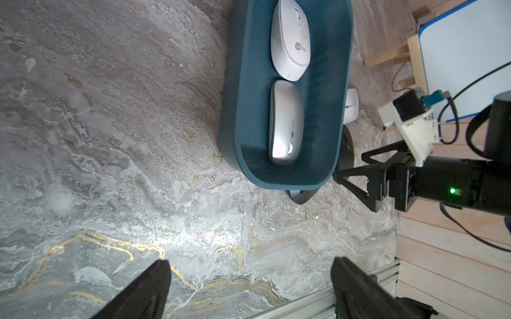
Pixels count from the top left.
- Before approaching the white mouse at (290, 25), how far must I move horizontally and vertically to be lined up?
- Roughly 0.048m to the right and 0.129m up.
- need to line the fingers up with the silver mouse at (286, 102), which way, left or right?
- From what I can see, right.
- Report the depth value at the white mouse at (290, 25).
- Estimated at 0.217m.
